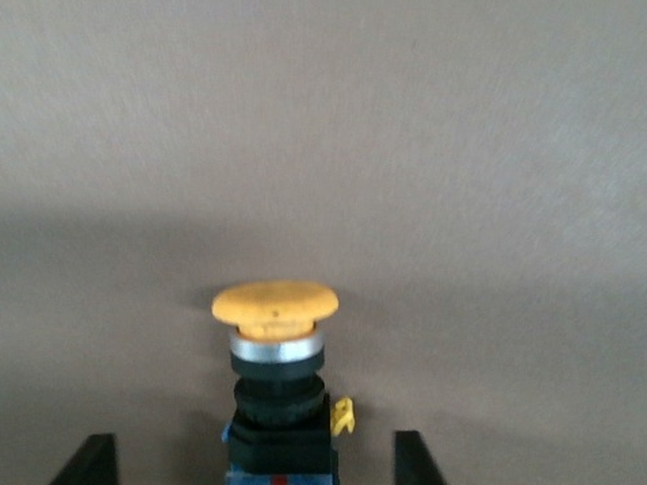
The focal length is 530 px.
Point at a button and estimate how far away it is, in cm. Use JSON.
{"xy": [276, 415], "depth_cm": 15.5}
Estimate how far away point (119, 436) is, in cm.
18.8
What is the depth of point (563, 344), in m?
0.175
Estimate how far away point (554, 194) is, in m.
0.171
